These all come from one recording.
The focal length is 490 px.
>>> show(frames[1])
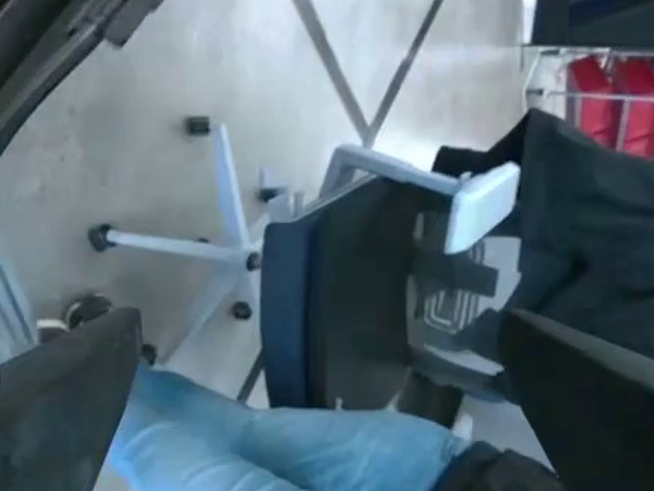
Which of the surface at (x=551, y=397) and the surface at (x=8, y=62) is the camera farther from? surface at (x=8, y=62)
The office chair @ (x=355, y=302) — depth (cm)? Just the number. 102
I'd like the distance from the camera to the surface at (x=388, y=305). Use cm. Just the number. 116
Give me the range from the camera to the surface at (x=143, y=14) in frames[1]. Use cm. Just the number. 14
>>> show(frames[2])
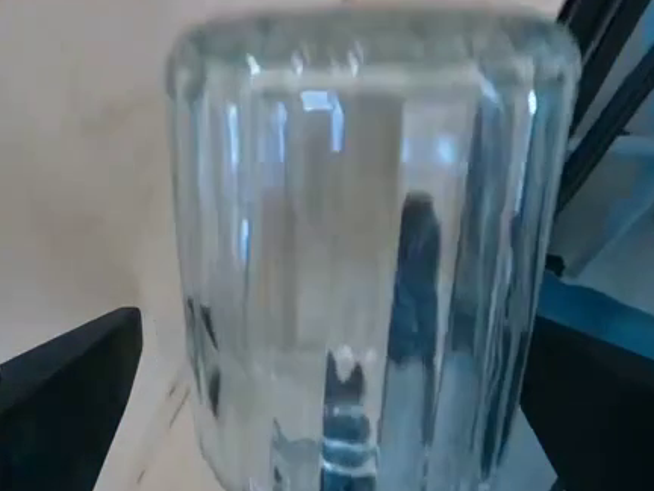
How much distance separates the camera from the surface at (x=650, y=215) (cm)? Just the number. 123
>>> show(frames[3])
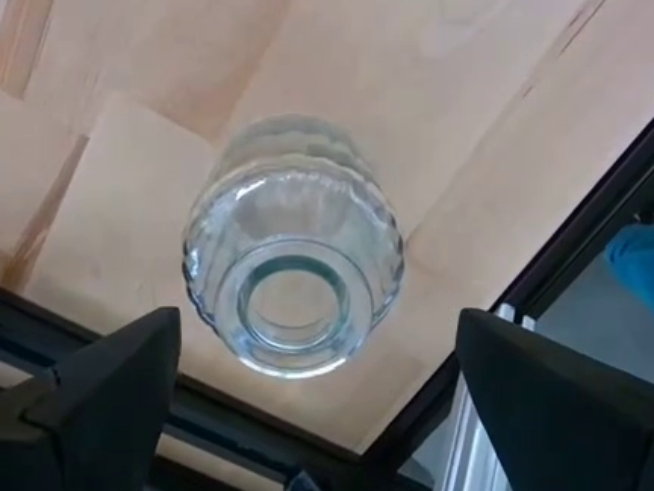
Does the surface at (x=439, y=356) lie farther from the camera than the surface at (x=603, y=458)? yep
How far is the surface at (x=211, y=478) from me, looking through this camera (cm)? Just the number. 24
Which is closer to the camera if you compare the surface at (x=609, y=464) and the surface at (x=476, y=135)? surface at (x=609, y=464)
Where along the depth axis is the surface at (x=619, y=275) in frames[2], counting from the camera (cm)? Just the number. 127
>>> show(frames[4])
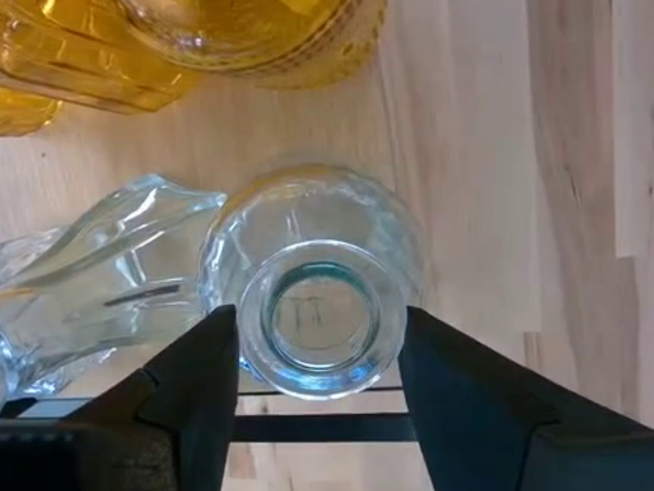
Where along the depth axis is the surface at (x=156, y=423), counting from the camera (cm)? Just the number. 6
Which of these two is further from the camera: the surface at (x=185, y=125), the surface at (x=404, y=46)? surface at (x=404, y=46)
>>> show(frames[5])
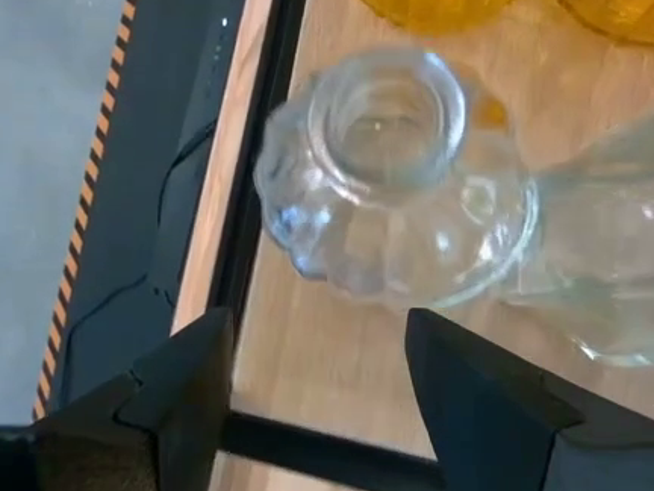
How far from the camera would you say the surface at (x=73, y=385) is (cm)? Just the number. 117
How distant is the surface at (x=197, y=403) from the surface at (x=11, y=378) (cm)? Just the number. 143
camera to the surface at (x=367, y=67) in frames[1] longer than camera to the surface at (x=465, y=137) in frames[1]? nope
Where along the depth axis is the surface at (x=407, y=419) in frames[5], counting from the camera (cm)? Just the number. 13
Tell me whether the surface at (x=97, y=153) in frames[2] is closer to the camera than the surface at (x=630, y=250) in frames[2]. yep
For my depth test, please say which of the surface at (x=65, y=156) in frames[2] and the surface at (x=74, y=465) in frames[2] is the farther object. surface at (x=65, y=156) in frames[2]
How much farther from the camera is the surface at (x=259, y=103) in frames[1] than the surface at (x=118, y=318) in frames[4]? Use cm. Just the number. 129
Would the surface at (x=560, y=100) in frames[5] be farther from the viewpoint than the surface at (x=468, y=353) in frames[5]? yep
